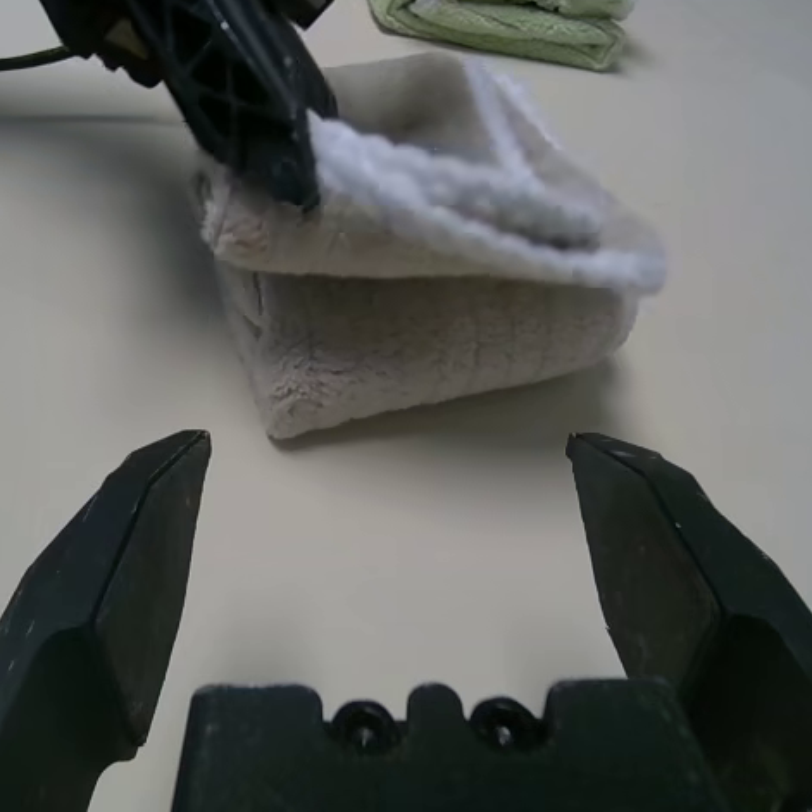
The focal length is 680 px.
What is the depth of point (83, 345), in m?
0.221
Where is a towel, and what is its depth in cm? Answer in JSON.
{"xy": [464, 264], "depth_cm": 17.7}
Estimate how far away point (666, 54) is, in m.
0.492
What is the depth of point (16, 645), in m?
0.073
